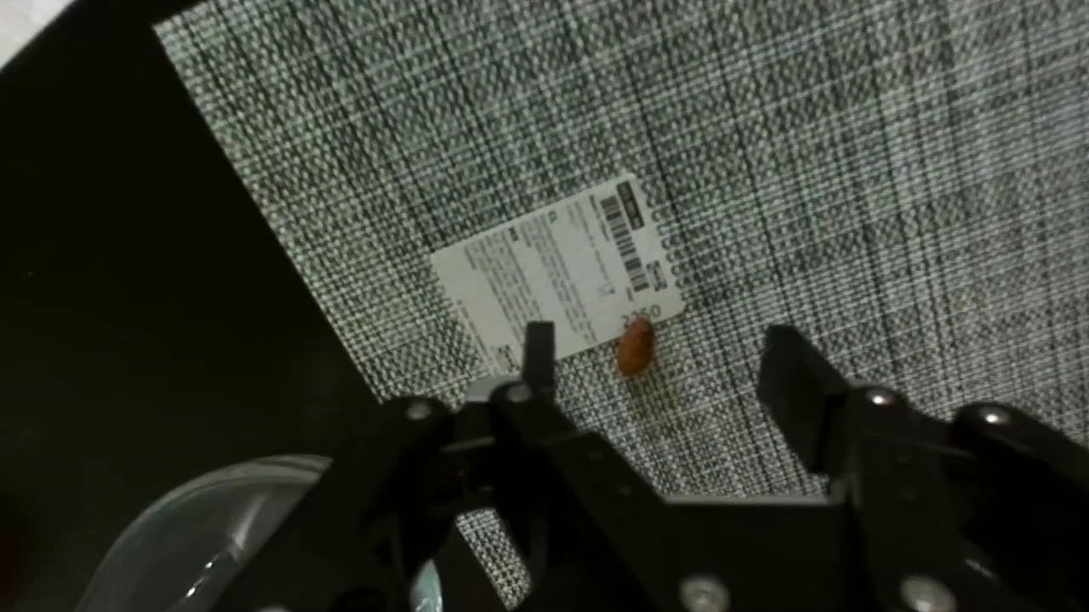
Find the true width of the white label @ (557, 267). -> Around 2.5in, I'd say.
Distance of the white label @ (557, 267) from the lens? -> Roughly 7.0in.
